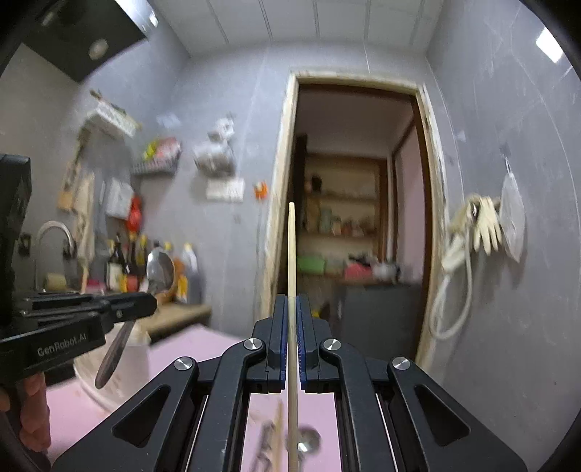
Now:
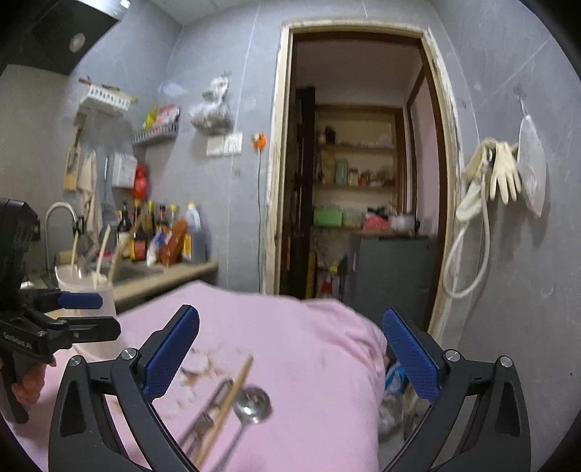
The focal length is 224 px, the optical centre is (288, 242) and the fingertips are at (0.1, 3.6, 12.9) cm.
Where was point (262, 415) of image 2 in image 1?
[314, 449]
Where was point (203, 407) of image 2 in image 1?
[256, 450]
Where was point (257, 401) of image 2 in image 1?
[310, 440]
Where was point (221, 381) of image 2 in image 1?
[262, 426]
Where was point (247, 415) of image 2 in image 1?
[303, 452]
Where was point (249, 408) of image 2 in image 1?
[304, 446]
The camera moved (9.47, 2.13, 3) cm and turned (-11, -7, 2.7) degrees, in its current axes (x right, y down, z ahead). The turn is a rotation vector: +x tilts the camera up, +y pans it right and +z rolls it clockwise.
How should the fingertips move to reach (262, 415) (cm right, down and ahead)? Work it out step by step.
Same point in image 1: (314, 449)
Lens distortion: too large to triangulate
Estimated depth ≈ 18.7 cm
Right of the camera ≈ -2.8 cm
Down from the camera ≈ 18.7 cm
Offset = (right, down, depth) - fingertips = (-2.8, 18.7, 18.7) - (0.1, 3.6, 12.9) = (-2.9, 15.1, 5.8) cm
Between the fingers? no
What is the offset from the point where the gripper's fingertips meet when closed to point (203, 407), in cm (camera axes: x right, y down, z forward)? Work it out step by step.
Same point in image 1: (256, 450)
Lens distortion: too large to triangulate
Estimated depth ≈ 19.2 cm
Right of the camera ≈ -9.8 cm
Down from the camera ≈ 19.2 cm
Offset = (right, down, depth) - fingertips = (-9.8, 19.2, 19.2) - (0.1, 3.6, 12.9) = (-9.9, 15.6, 6.3) cm
Between the fingers? no
